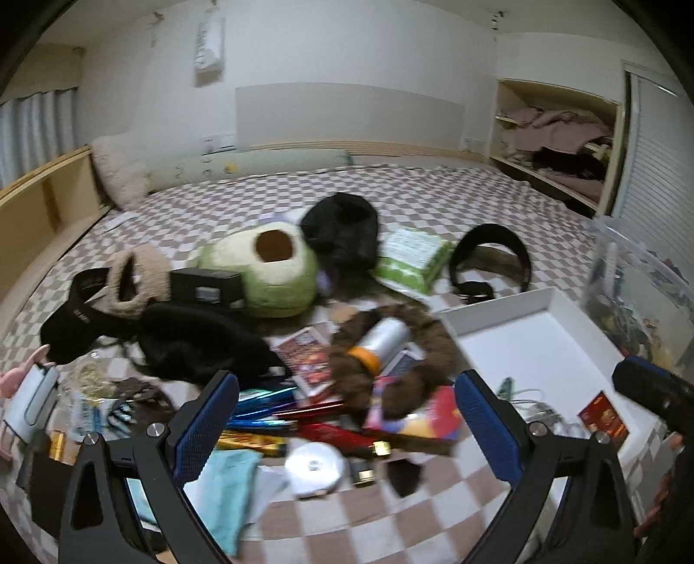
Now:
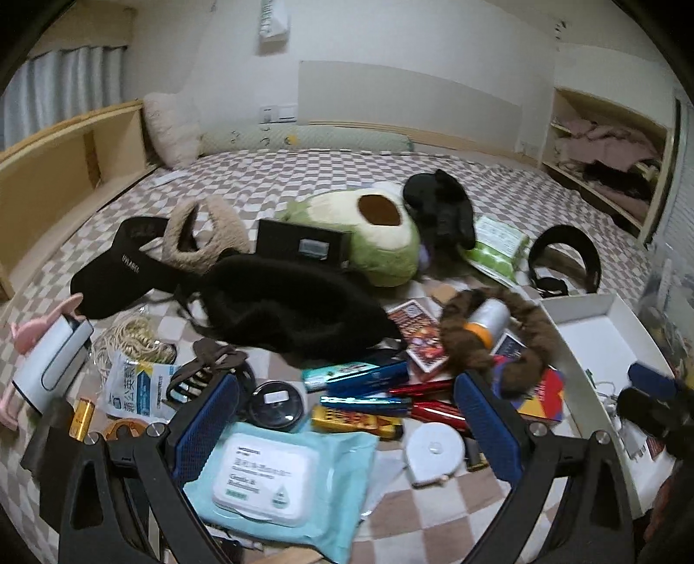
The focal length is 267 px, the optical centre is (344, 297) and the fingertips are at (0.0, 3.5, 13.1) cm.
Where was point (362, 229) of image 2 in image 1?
[254, 268]
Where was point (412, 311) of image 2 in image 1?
[306, 339]
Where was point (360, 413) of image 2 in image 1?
[250, 433]
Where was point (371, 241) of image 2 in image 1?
[261, 278]
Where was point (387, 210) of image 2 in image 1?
[282, 244]
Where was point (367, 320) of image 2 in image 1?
[252, 353]
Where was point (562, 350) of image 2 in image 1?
[459, 365]
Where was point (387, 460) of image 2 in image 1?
[271, 474]
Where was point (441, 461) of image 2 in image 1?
[319, 477]
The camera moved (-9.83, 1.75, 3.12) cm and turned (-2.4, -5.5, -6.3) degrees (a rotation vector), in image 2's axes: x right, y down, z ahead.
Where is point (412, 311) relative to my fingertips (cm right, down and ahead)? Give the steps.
Match in image 1: (306, 339)
Lens distortion: small
Corrected for the turn = (306, 339) rotated by (2.4, 5.5, 6.3) degrees = (328, 324)
Disparity in x = 328 - 412 = -84 px
Pixels from centre = 328 - 344 = -16 px
Depth = (focal length * move right - pixels from centre * move ahead) / disparity = (267 * (-9.83) - (-16) * 3.12) / (-84) = (-2624.61 - (-49.92)) / (-84) = -2574.69 / (-84) = 30.7 cm
Right of the camera ~ 8.0 cm
Down from the camera ~ 1.6 cm
From the fingertips = (right, down, depth) - fingertips = (8.0, 1.6, 30.7) - (0.0, 3.5, 13.1) = (8.0, -1.9, 17.6) cm
Is that point where the fingertips would close? no
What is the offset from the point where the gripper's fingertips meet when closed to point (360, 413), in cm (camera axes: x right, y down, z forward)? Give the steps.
Match in image 1: (250, 433)
Lens distortion: too large to triangulate
Estimated depth ~ 21.0 cm
Right of the camera ~ 1.3 cm
Down from the camera ~ 9.8 cm
From the fingertips = (right, down, depth) - fingertips = (1.3, 9.8, 21.0) - (0.0, 3.5, 13.1) = (1.3, 6.3, 7.9) cm
Is that point where the fingertips would close? no
